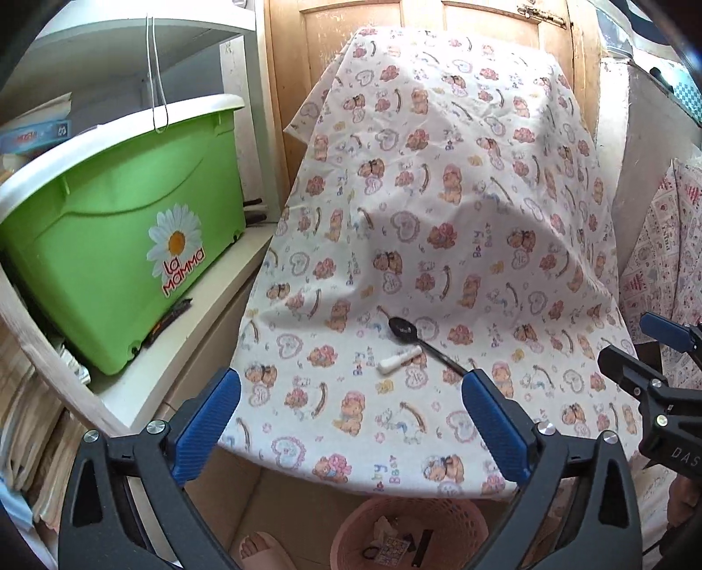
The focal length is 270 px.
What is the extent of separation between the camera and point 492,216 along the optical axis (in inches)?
10.15

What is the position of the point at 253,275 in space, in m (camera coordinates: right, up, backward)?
(-0.167, 0.030, -0.450)

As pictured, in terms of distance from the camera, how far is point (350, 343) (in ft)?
1.027

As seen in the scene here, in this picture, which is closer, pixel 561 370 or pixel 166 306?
pixel 561 370

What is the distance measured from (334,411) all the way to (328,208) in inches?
10.35

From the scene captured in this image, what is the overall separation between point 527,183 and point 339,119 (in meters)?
0.282

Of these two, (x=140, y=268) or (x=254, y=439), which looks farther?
(x=140, y=268)

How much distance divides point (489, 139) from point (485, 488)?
385mm

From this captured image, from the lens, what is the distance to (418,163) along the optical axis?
0.293 meters

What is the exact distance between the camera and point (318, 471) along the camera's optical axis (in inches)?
7.82

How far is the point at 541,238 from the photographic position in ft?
0.828

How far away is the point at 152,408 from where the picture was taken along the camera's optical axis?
0.237 meters

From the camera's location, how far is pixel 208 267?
0.422m

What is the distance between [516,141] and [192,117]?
0.431 metres

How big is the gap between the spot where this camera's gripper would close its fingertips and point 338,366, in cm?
16.5

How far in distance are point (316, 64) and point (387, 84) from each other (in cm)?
30.0

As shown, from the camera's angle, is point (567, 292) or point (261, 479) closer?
point (567, 292)

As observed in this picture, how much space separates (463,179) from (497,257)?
99 mm

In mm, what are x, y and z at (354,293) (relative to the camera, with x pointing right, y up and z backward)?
(6, -1, -321)

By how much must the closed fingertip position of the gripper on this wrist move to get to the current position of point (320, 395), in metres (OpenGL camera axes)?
(-0.029, -0.070, -0.130)

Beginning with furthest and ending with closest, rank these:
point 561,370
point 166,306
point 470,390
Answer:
point 166,306
point 561,370
point 470,390

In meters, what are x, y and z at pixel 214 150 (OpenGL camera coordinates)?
(-0.212, 0.224, -0.342)

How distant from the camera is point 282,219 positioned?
39.7 centimetres

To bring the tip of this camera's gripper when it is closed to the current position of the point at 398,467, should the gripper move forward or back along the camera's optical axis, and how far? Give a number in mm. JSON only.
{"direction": "forward", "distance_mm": 67}

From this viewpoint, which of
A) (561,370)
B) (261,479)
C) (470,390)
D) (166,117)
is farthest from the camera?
(261,479)

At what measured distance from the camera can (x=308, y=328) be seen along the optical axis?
328 millimetres

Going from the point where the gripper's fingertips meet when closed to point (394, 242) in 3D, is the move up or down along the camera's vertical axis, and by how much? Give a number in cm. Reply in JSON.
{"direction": "up", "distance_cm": 9.3}
